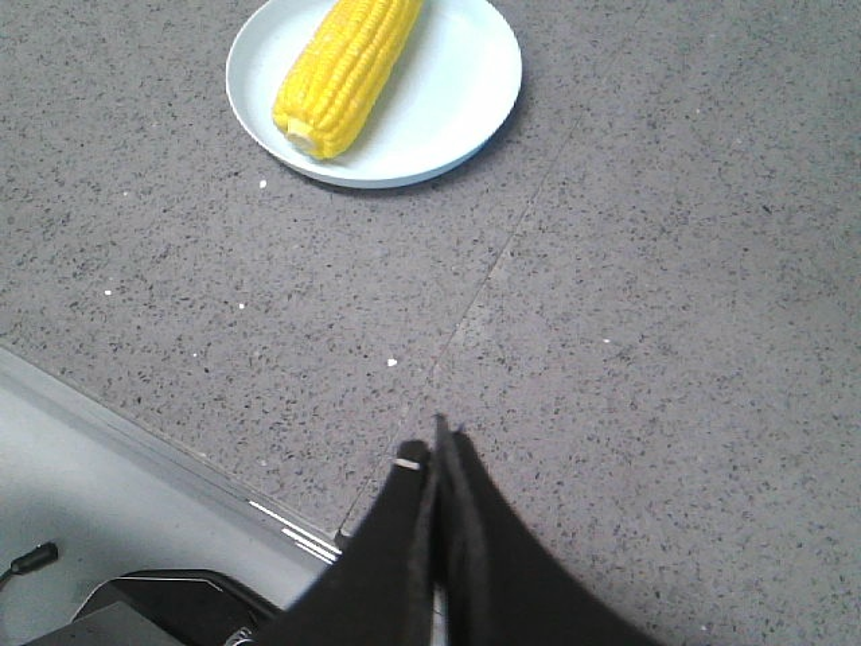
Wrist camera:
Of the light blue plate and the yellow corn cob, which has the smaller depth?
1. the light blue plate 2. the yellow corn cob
2.
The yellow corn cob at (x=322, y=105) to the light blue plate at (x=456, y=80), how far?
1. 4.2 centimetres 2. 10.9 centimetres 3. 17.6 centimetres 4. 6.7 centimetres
2.
